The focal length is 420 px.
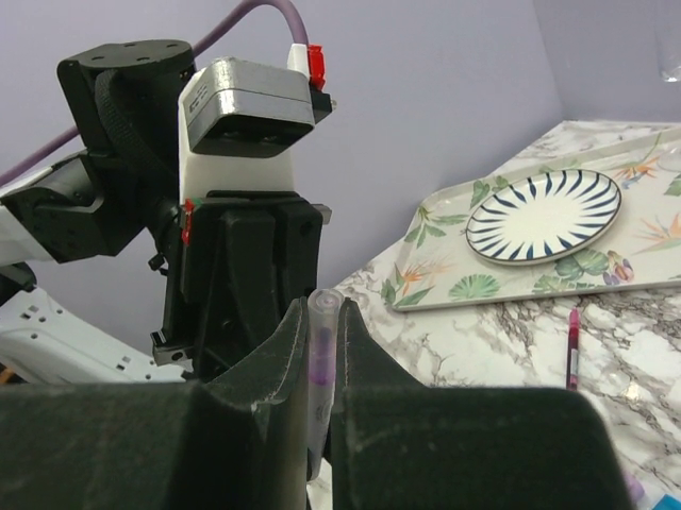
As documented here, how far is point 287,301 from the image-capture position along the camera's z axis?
197 millimetres

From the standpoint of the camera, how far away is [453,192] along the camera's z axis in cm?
77.7

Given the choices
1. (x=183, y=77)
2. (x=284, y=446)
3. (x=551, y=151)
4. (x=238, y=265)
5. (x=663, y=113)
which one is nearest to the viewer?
(x=284, y=446)

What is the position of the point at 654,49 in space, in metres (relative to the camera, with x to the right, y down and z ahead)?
(0.450, -0.300, 0.596)

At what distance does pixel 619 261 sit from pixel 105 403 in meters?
0.549

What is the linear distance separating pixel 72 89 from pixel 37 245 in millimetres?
130

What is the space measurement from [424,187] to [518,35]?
0.316 meters

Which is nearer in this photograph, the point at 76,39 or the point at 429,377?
the point at 429,377

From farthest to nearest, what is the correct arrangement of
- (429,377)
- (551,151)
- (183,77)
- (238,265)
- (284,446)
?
(551,151) > (429,377) > (183,77) > (238,265) > (284,446)

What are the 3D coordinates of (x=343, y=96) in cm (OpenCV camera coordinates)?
(0.0, -26.5, 68.5)

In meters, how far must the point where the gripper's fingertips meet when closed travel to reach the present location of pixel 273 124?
0.074

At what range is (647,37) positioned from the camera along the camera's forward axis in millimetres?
595

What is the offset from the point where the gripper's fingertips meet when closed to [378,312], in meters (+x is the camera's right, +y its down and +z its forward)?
(0.059, 0.065, 0.490)

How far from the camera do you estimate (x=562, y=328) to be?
45.0 cm

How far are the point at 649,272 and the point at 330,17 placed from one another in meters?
0.556

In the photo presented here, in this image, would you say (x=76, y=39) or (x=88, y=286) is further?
(x=88, y=286)

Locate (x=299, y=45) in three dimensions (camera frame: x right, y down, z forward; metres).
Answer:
(-0.019, -0.094, 0.184)

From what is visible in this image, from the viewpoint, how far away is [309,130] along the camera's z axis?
0.170m

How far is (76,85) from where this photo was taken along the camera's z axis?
0.690 feet

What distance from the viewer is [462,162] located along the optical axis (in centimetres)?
79.5

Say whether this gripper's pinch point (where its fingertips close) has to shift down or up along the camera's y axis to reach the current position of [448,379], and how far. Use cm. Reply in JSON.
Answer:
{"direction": "down", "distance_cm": 12.1}

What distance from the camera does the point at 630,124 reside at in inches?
27.32

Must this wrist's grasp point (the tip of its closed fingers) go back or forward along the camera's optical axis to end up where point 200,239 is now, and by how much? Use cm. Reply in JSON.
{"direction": "forward", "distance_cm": 3.1}

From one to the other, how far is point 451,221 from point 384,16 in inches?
13.78

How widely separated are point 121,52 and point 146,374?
351 mm

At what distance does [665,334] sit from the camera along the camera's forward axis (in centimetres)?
38.9

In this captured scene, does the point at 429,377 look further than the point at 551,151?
No
